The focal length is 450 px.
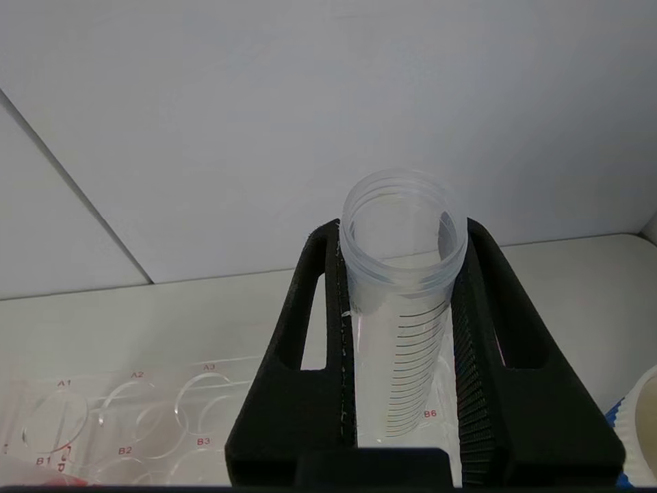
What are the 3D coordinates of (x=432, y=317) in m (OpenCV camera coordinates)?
(0.026, 0.018, 0.111)

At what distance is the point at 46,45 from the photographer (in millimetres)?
196

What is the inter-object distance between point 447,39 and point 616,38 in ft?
0.283

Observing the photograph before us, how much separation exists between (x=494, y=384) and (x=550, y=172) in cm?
25.7

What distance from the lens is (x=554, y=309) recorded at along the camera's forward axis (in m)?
0.317

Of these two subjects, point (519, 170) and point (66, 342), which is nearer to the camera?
point (519, 170)

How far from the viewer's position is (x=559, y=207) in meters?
0.318

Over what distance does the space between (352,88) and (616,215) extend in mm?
246

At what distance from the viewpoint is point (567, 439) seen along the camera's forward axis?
0.202ft

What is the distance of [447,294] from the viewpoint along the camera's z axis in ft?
0.348

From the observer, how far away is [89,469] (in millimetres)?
274

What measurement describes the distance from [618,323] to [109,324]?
0.372 metres

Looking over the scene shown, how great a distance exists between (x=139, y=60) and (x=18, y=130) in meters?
0.078

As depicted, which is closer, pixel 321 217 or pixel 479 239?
pixel 479 239

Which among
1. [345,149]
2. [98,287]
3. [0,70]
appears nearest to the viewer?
[0,70]

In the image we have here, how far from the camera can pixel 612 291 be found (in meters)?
0.322

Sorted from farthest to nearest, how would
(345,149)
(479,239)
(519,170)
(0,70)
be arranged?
(519,170) > (345,149) > (0,70) > (479,239)

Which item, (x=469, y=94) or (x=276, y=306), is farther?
(x=276, y=306)

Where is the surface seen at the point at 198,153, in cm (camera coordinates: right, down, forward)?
(-7.1, -5.1, 25.0)

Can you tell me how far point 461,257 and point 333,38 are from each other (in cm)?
14.2

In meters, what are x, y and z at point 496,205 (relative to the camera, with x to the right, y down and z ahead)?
(0.120, -0.029, 0.310)

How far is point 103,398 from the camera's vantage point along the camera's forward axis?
0.302 metres

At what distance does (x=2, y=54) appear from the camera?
198 millimetres
